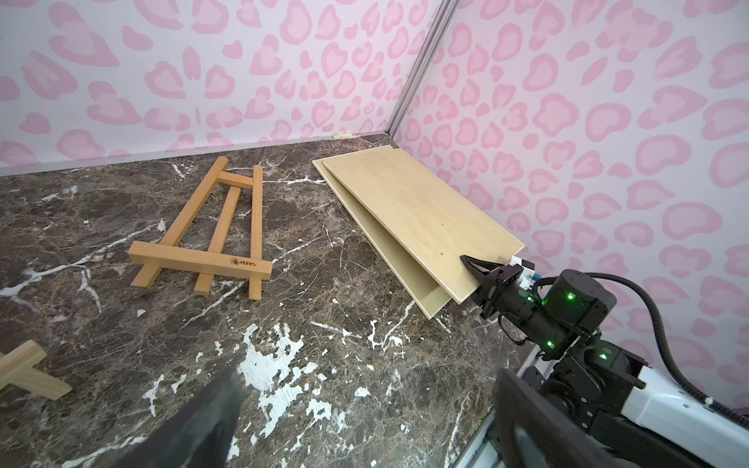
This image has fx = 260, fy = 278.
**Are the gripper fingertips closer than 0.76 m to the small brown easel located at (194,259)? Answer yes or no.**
Yes

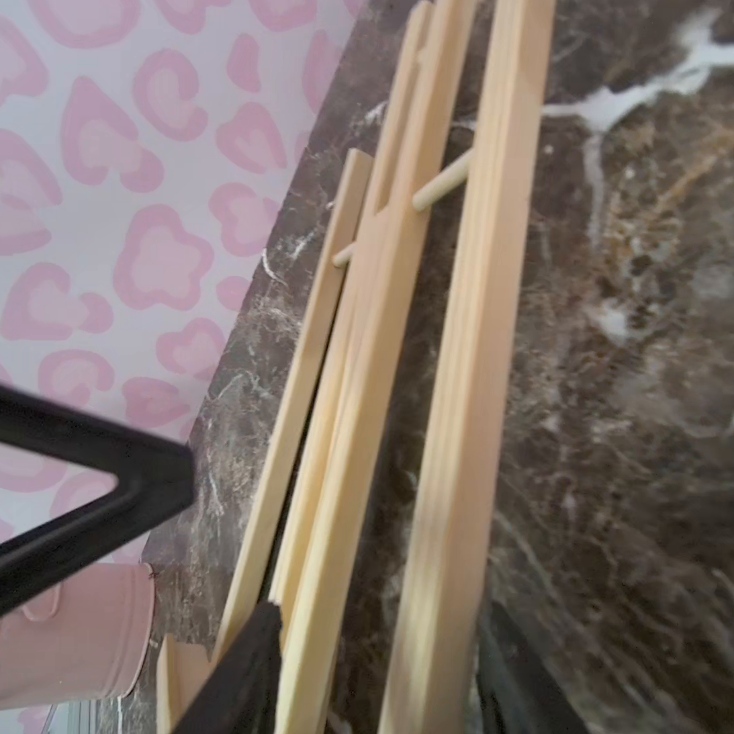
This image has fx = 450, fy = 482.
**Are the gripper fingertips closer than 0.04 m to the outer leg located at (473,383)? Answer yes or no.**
No

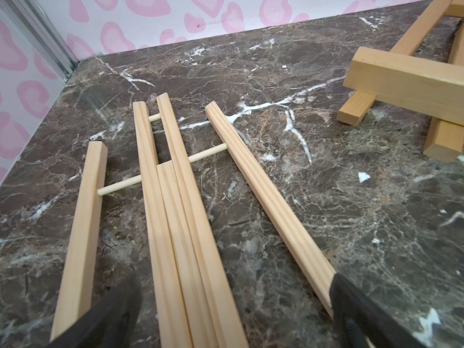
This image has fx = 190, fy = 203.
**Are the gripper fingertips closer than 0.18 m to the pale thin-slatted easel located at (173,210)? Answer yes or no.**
Yes

